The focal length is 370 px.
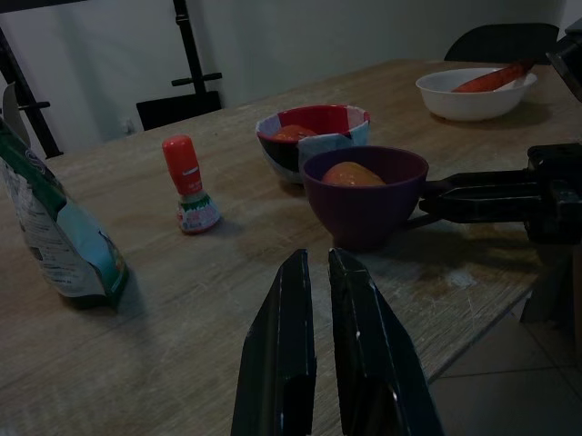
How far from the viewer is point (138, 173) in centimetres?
53.3

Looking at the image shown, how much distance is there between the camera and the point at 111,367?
0.236 meters

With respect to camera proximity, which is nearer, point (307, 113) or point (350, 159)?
point (350, 159)

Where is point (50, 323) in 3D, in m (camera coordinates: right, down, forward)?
(-0.189, 0.086, 0.279)

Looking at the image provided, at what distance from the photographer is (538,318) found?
1080 millimetres

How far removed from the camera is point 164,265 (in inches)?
12.77

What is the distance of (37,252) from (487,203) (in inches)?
13.09

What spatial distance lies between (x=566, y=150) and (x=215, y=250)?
289 mm

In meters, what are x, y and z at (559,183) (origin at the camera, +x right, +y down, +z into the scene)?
(0.178, -0.019, 0.246)

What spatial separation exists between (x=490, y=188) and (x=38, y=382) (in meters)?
0.336

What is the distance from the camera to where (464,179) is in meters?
0.281

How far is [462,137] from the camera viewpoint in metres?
0.498

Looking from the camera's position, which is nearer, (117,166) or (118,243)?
(118,243)

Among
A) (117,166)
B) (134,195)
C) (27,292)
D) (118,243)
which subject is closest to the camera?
(27,292)

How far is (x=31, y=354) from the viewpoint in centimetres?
25.4

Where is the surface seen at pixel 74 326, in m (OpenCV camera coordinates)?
(-0.167, 0.086, 0.273)

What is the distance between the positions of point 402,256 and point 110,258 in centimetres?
22.9

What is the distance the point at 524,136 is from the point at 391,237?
282 mm

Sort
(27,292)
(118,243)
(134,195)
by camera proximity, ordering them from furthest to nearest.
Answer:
(134,195) → (118,243) → (27,292)

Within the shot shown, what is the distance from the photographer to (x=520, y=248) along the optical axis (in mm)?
289

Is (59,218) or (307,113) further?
(307,113)

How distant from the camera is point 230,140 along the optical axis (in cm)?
60.9

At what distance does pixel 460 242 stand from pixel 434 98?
0.315m
